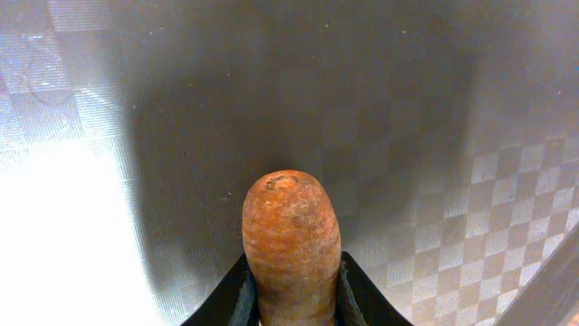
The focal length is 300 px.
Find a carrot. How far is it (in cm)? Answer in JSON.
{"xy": [292, 240], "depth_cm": 7.3}
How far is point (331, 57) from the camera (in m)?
0.087
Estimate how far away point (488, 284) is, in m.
0.139
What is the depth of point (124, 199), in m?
0.081
